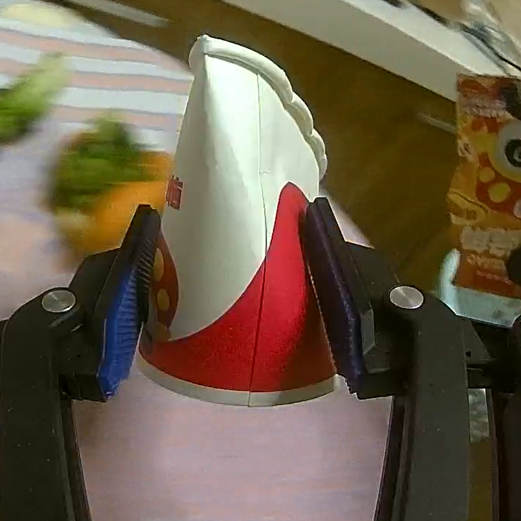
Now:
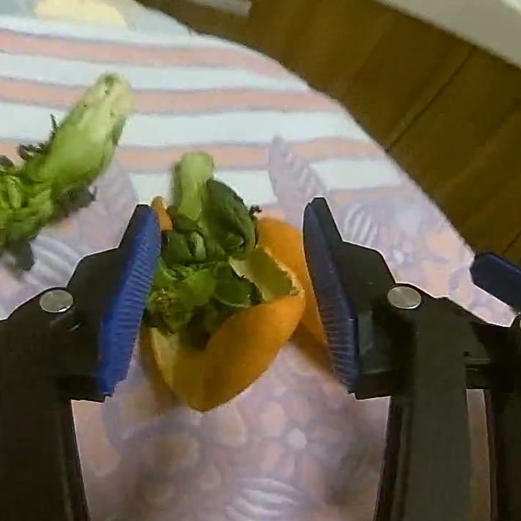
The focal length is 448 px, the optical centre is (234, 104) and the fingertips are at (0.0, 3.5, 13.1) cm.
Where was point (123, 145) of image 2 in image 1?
[63, 104]
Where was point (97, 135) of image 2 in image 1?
[43, 90]
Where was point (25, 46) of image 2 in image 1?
out of view
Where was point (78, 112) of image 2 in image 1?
[32, 75]
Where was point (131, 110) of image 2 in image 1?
[69, 83]
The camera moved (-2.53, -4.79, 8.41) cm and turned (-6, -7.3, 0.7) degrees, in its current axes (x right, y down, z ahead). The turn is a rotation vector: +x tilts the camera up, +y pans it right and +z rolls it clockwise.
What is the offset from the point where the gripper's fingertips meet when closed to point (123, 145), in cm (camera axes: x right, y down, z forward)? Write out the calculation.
Match in image 1: (63, 104)
Lens distortion: small
Corrected for the turn = (63, 104) rotated by (6, 7.3, -0.7) degrees = (125, 59)
Parallax in y = 59 − 145 = -86 px
Pixels from centre = 59 − 104 = -45 px
Depth = (focal length × move down − pixels from centre × move ahead) / parallax = (448 × (-4.79) − (-45) × 8.41) / (-86) = (-2145.92 − (-378.45)) / (-86) = -1767.47 / (-86) = 20.6 cm
Right of the camera ≈ -5.3 cm
Down from the camera ≈ 1.9 cm
Offset = (right, down, depth) − fingertips = (-5.3, 1.9, 20.6) − (0.0, 3.5, 13.1) = (-5.3, -1.6, 7.5) cm
Between the fingers? no
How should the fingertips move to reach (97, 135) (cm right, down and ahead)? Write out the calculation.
Match in image 1: (43, 90)
Lens distortion: large, but it mostly cancels out here
Corrected for the turn = (43, 90) rotated by (6, 7.3, -0.7) degrees = (106, 46)
Parallax in y = 46 − 135 = -89 px
Pixels from centre = 46 − 104 = -58 px
Depth = (focal length × move down − pixels from centre × move ahead) / parallax = (448 × (-4.79) − (-58) × 8.41) / (-89) = (-2145.92 − (-487.78)) / (-89) = -1658.14 / (-89) = 18.6 cm
Right of the camera ≈ -6.0 cm
Down from the camera ≈ 1.3 cm
Offset = (right, down, depth) − fingertips = (-6.0, 1.3, 18.6) − (0.0, 3.5, 13.1) = (-6.0, -2.2, 5.5) cm
Between the fingers? no
